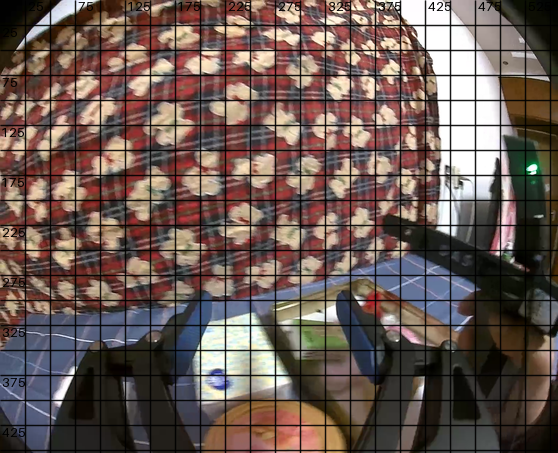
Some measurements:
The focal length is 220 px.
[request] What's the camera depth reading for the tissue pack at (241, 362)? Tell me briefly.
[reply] About 19.7 centimetres.
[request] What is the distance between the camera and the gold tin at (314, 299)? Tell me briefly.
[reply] The gold tin at (314, 299) sits about 34.2 centimetres away.
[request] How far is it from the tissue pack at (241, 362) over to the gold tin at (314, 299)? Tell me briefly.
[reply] My estimate is 18.0 centimetres.
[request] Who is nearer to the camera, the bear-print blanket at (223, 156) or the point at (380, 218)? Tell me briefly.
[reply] The bear-print blanket at (223, 156), it seems.
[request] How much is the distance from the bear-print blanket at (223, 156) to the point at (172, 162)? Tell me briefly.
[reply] Around 8.3 centimetres.
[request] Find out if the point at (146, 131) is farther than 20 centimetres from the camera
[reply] yes
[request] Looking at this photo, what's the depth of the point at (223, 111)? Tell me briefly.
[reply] Approximately 28.7 centimetres.
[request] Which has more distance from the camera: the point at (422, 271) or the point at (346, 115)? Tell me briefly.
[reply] The point at (422, 271) lies farther out.
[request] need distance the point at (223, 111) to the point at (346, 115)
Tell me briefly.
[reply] About 26.2 centimetres apart.
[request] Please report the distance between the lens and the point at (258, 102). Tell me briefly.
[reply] Its depth is about 30.3 centimetres.
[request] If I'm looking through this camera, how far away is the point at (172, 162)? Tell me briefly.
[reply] Approximately 28.7 centimetres.
